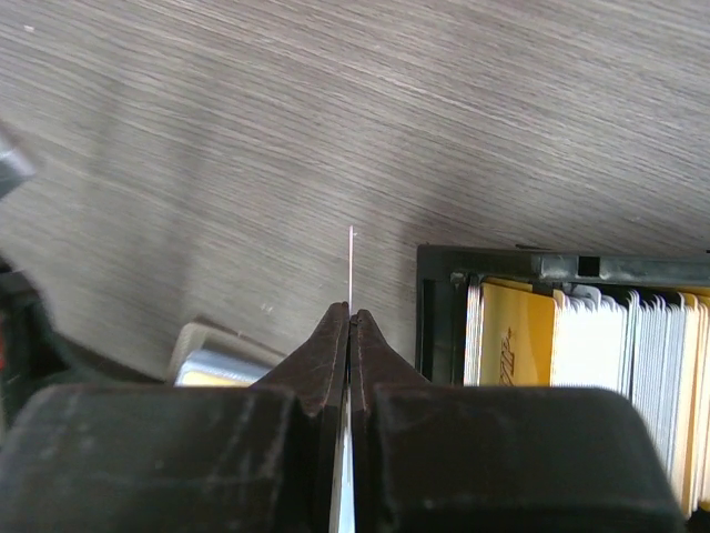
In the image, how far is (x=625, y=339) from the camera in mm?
165

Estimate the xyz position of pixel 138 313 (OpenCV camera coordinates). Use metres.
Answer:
(-0.126, 0.027, 0.249)

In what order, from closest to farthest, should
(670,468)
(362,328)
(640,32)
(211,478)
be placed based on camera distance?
(211,478)
(362,328)
(670,468)
(640,32)

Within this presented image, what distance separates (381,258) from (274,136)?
3.38 inches

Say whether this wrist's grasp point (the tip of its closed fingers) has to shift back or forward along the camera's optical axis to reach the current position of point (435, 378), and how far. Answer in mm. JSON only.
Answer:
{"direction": "forward", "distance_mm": 43}

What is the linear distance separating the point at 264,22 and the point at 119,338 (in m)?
0.194

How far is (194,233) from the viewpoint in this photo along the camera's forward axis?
0.788 ft

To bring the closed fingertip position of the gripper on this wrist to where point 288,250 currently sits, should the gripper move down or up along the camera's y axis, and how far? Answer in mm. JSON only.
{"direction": "up", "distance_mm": 26}

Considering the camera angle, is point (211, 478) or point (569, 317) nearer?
point (211, 478)

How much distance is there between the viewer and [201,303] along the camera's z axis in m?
0.243

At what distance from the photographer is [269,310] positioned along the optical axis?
0.239 m

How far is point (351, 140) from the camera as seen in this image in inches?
8.87

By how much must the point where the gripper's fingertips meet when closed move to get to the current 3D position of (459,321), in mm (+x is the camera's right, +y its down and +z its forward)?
(45, 4, 27)

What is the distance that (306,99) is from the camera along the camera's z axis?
22.6 cm

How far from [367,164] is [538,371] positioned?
127 mm

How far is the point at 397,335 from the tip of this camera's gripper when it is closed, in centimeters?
8.7

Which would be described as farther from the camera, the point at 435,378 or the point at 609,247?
the point at 609,247

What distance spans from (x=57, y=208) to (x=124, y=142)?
57 millimetres

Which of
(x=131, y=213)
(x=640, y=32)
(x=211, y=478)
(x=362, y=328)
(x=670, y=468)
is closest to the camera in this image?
(x=211, y=478)

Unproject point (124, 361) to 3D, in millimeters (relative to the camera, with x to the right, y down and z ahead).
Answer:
(-136, 56, 253)

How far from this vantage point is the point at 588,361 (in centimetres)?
16.8

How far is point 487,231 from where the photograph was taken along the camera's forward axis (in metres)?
0.221

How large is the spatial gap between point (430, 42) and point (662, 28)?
108mm

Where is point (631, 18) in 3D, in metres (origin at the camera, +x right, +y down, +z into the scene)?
(0.130, -0.117, 0.204)

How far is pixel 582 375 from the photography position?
168mm

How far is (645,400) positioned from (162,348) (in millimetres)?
238

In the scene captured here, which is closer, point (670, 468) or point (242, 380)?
point (670, 468)
